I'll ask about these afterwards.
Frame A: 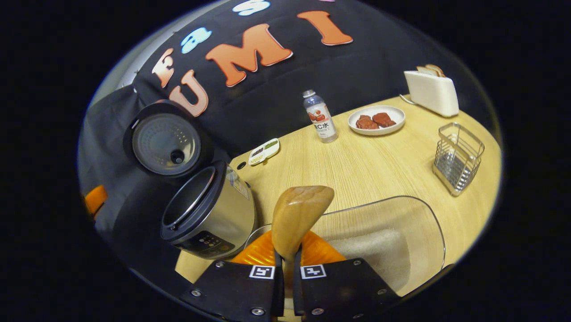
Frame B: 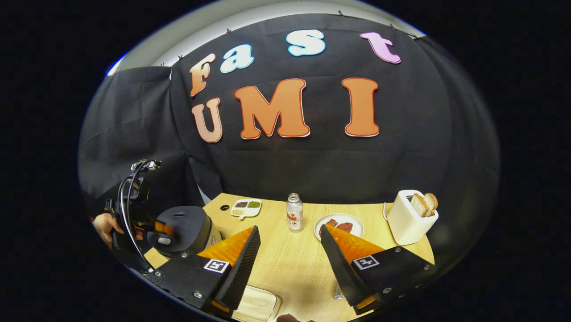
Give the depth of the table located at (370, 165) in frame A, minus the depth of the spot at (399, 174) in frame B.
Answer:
-10.3 inches
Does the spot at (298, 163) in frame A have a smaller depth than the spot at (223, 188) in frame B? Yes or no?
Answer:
yes
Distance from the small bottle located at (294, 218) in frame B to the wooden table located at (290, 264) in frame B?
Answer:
approximately 7.6 inches
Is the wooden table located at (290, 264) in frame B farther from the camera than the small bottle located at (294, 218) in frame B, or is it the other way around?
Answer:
the small bottle
